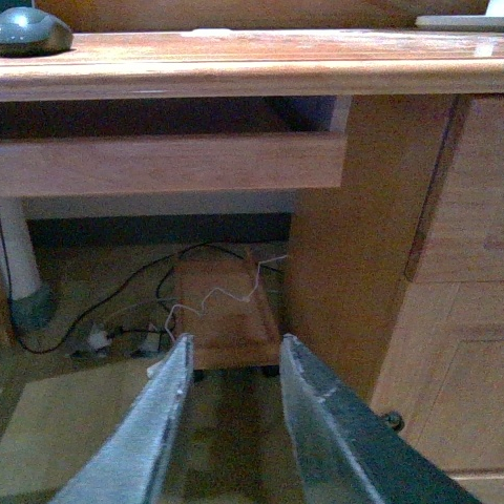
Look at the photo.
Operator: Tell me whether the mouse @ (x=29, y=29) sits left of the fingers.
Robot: yes
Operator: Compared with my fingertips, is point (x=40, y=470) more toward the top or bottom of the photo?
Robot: bottom
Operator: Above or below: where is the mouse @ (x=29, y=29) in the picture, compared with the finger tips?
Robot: above
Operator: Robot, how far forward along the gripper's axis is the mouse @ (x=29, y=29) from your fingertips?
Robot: approx. 354 mm
